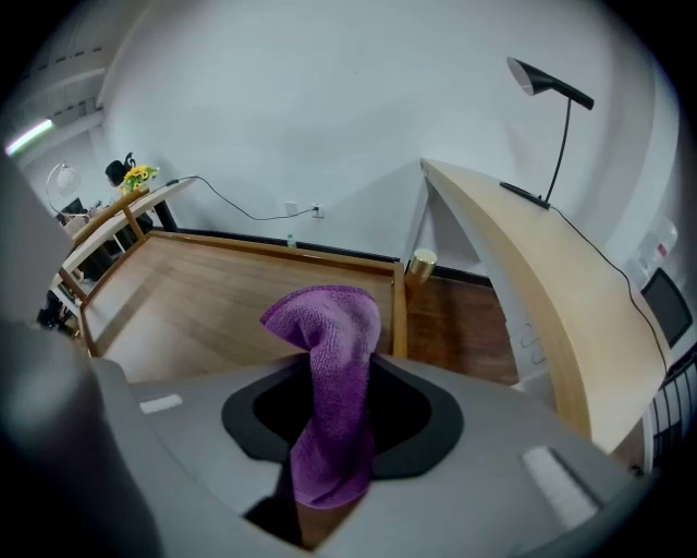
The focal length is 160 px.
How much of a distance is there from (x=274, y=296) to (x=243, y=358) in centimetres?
7.2

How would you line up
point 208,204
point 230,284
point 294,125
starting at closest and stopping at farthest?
point 230,284 < point 294,125 < point 208,204

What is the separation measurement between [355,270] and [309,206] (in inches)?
35.15

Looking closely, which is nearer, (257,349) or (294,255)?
(257,349)

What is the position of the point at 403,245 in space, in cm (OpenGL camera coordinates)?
(33.2, 17.4, -96.3)

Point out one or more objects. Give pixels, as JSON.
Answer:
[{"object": "black desk lamp", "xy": [535, 73]}]

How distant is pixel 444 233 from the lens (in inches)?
32.37

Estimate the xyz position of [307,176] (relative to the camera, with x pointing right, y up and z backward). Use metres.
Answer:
(-0.232, 0.551, -0.823)

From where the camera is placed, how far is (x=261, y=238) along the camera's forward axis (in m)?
1.209

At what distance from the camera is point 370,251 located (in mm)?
1058

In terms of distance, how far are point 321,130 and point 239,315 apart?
2.909 feet

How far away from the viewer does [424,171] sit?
0.593m

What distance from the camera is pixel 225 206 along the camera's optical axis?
1.100 metres

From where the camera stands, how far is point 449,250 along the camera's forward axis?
87.7 centimetres

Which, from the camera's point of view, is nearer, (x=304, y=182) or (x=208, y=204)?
(x=304, y=182)

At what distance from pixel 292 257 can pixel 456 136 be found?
0.843 metres

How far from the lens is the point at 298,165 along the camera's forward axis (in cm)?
78.8

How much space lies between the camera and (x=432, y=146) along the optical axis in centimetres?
57.0
